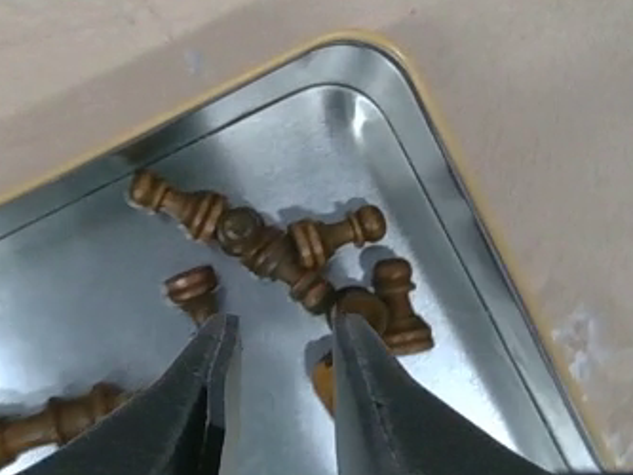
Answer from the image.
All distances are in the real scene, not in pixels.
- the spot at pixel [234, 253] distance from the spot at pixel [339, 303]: 34 millimeters
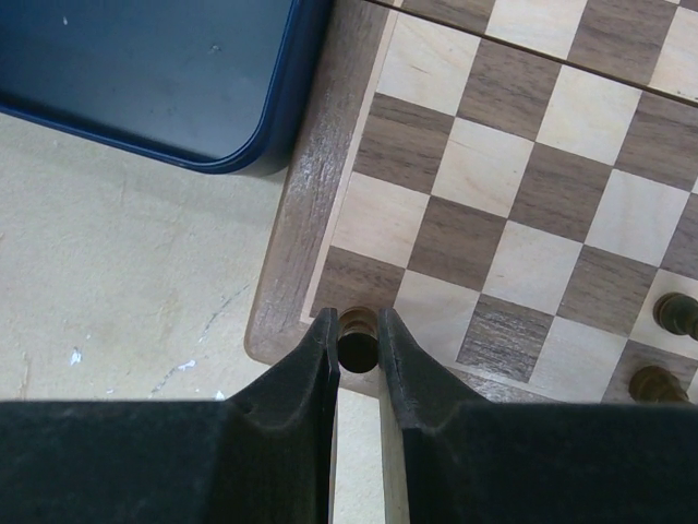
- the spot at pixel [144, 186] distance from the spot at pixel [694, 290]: 230 millimeters
